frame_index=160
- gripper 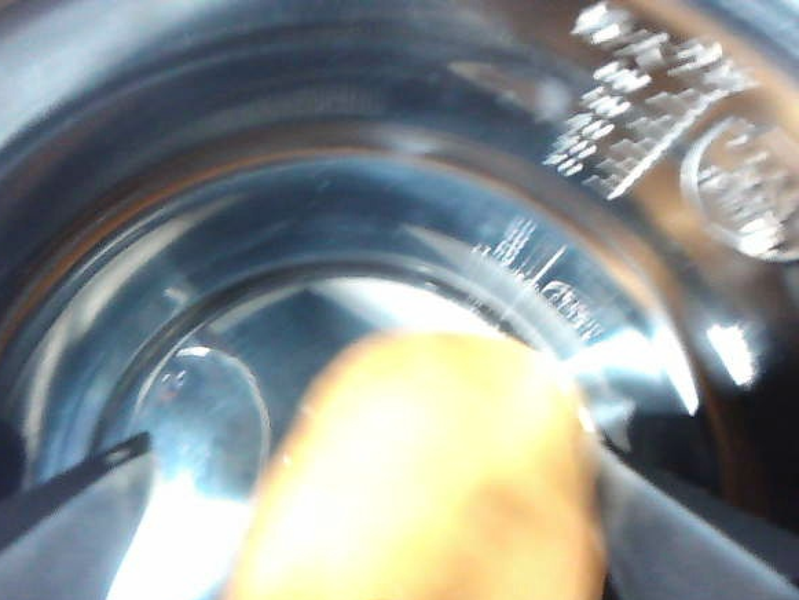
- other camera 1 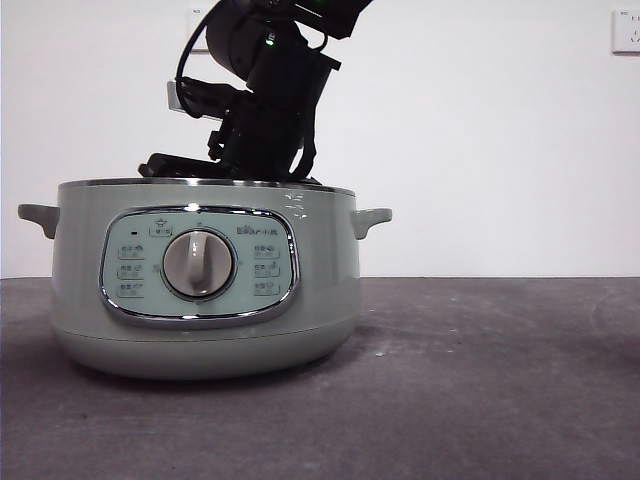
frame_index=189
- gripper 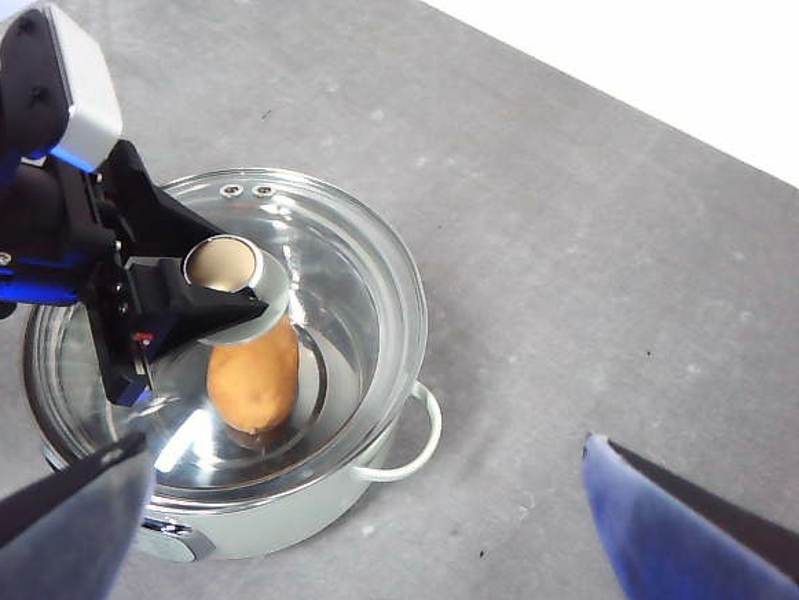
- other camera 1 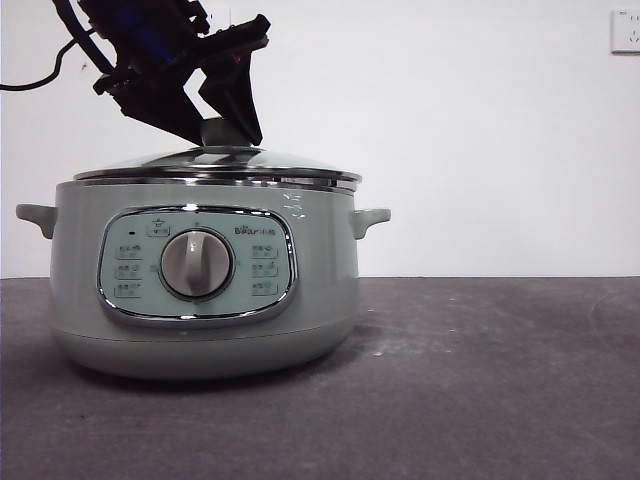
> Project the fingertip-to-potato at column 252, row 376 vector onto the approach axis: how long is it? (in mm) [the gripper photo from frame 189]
The potato at column 252, row 376 is 256 millimeters ahead.
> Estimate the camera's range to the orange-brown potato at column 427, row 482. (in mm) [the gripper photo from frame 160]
That's 89 millimeters.
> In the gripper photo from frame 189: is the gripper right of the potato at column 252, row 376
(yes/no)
Yes
